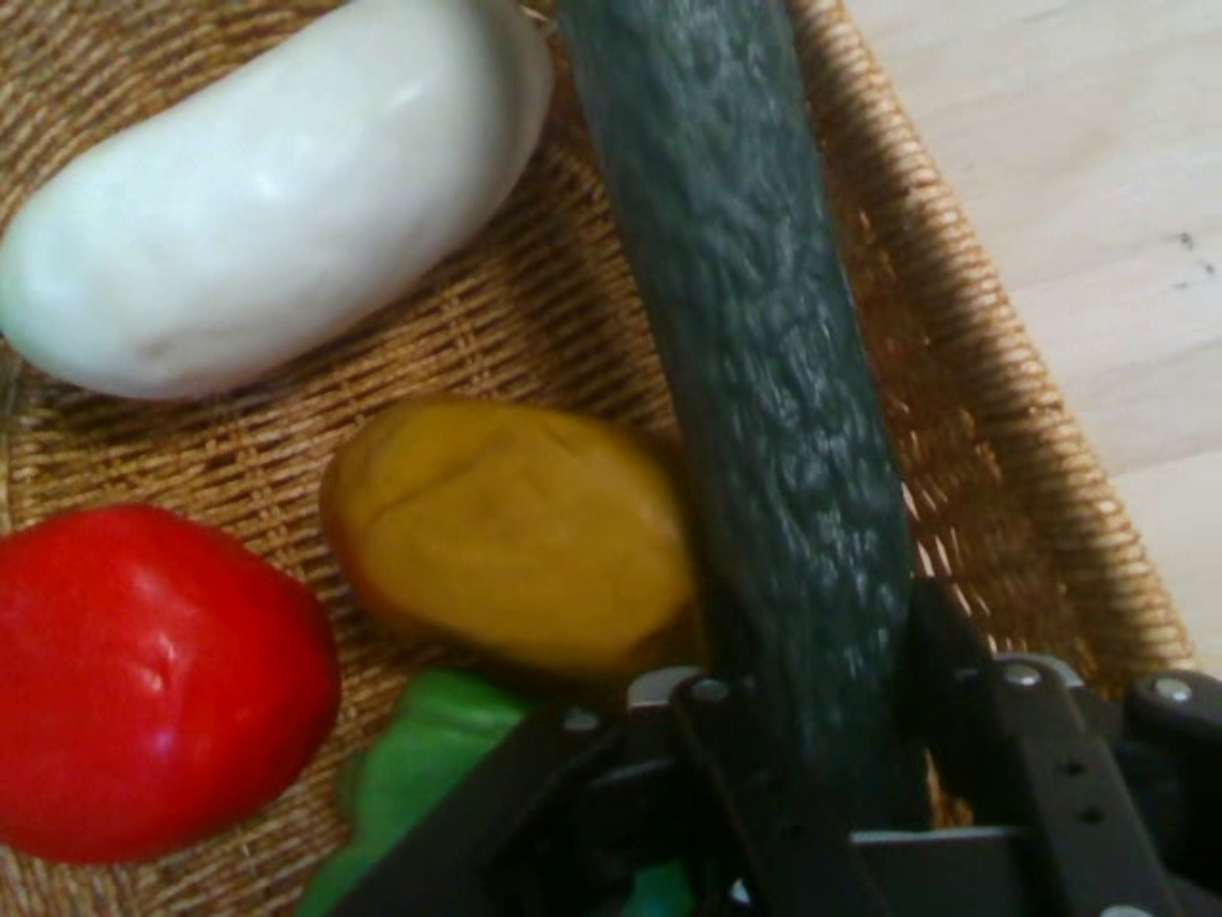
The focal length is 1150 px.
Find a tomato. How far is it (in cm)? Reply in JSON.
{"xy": [142, 679], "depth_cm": 21.2}
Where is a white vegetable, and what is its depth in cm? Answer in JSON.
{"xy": [266, 190], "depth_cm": 22.9}
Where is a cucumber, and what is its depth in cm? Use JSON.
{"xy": [762, 383], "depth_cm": 15.9}
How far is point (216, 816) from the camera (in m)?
0.224
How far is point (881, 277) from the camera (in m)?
0.218
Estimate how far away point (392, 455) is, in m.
0.223
